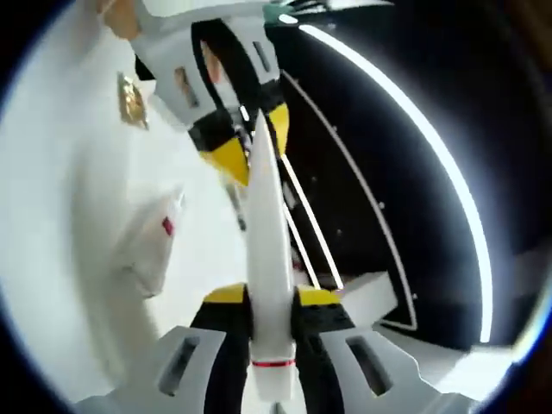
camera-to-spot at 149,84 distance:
18.2 centimetres
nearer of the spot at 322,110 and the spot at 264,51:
The spot at 264,51
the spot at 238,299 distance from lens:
8.5 centimetres
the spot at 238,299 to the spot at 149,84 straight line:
30.8 centimetres
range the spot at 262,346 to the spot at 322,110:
392.3 centimetres
